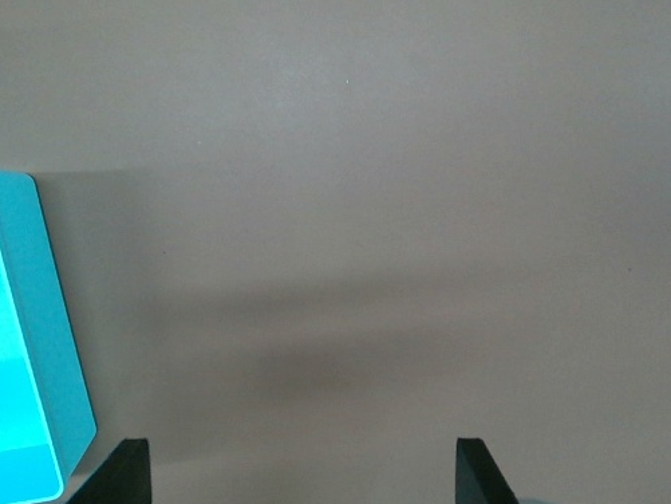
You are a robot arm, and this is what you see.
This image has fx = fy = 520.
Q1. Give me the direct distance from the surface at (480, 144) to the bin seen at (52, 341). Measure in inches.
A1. Looks like 19.2 inches.

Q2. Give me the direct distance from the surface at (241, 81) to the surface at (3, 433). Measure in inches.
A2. Looks like 19.1 inches.

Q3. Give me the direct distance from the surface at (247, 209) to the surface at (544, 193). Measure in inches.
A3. Looks like 12.8 inches.

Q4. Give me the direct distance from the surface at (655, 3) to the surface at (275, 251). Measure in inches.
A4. Looks like 18.8 inches.

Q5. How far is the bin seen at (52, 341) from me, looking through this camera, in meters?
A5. 0.524 meters.

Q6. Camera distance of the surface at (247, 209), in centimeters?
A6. Approximately 55.9 centimeters.

